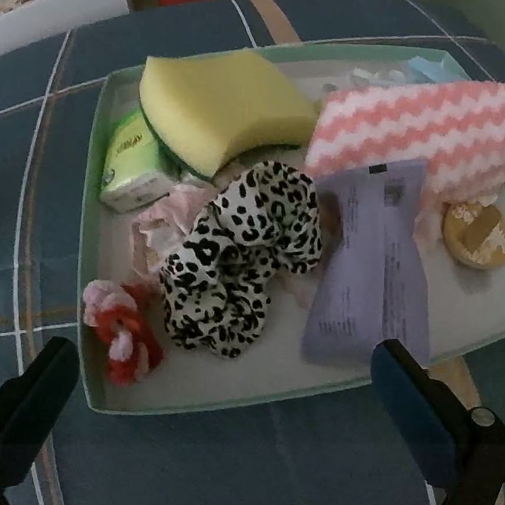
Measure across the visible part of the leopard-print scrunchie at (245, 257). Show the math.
Physical size ≈ 9.9 cm
Edge pixels: (175, 342), (308, 177)
Size in pixels = √((308 - 175)² + (342 - 177)²) = 212 px
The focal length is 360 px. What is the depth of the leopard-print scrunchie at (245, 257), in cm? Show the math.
Depth = focal length · physical size / size in pixels = 360 · 9.9 / 212 = 16.8 cm
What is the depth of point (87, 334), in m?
0.158
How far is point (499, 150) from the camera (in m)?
0.153
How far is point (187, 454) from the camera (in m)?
0.150
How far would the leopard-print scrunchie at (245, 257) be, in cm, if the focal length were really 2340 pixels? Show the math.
Depth = focal length · physical size / size in pixels = 2340 · 9.9 / 212 = 109.3 cm
